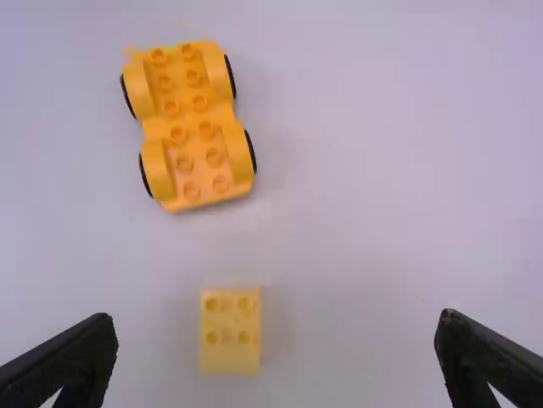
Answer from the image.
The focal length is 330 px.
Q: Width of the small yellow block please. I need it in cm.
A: 3.0
